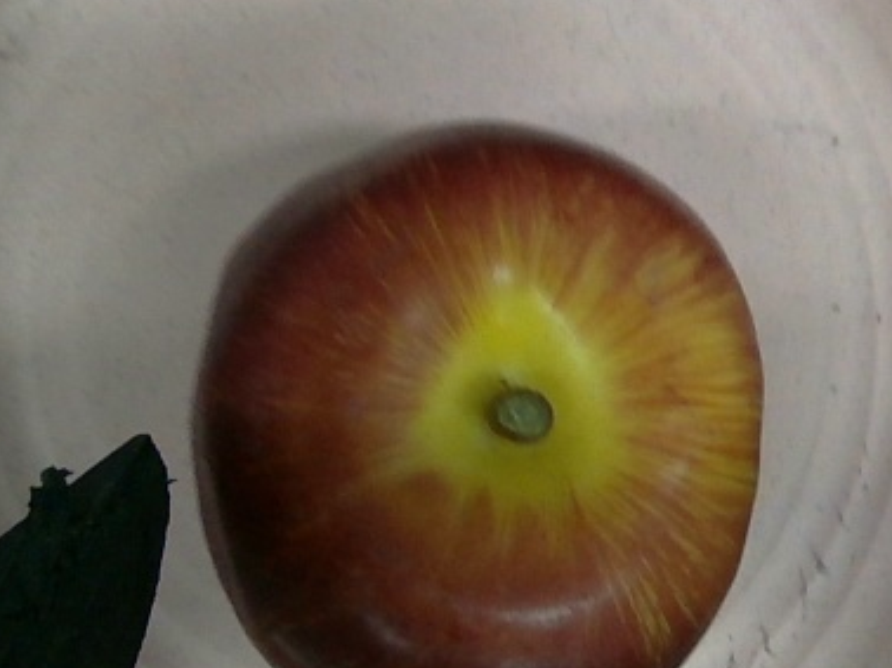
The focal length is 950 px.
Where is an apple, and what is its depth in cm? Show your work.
Position in the image: (480, 385)
Edge pixels: (194, 436), (758, 436)
Span in pixels = 758 − 194 = 564 px
Actual span ≈ 6.4 cm
Distance from the camera = focal length × actual span / span in pixels = 950 × 6.4 / 564 = 10.8 cm
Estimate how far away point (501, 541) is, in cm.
10.0
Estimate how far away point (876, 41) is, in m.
0.188
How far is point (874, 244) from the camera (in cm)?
19.1
